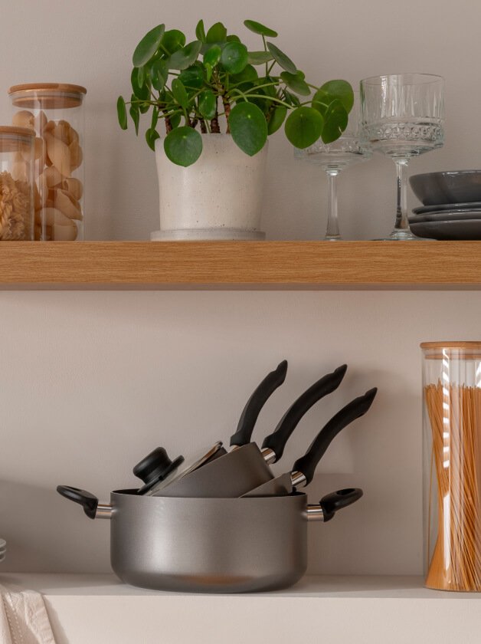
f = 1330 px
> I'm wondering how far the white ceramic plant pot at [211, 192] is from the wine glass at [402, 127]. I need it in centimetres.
The Euclidean distance from the wine glass at [402, 127] to the white ceramic plant pot at [211, 192] measures 22.8 centimetres.
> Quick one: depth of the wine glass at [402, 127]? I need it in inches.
The wine glass at [402, 127] appears at a camera distance of 59.0 inches.
